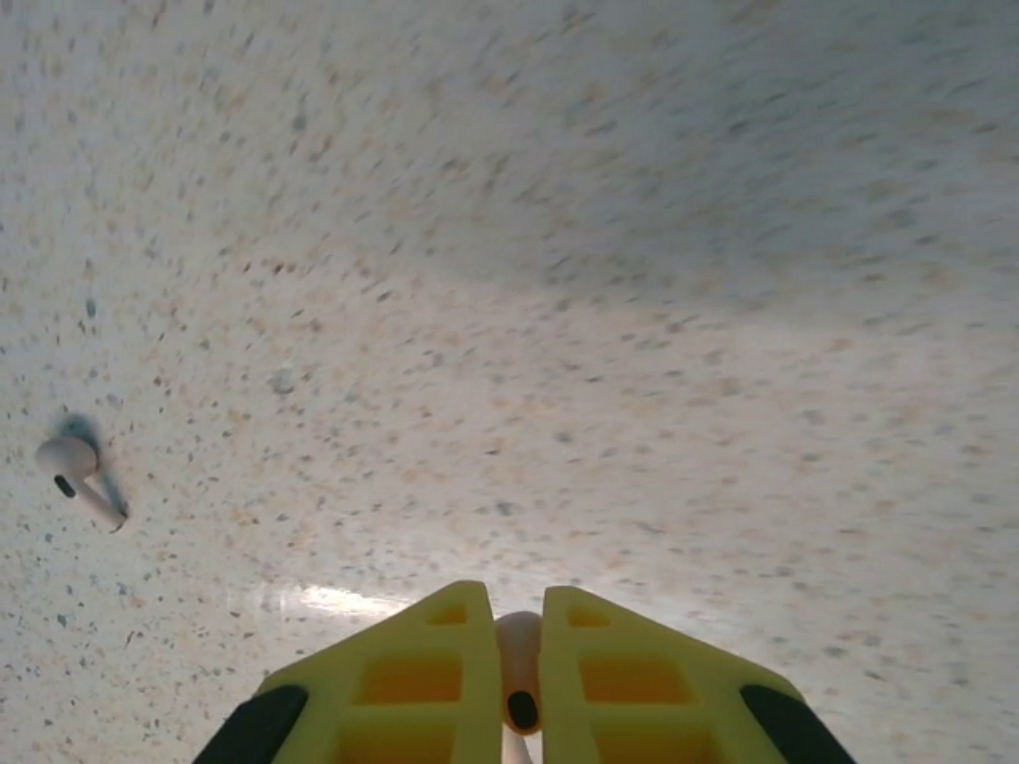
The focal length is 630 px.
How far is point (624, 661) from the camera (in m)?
0.070
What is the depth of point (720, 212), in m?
0.154
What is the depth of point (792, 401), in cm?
15.8
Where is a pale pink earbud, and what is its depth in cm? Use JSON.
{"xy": [69, 460], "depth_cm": 18.2}
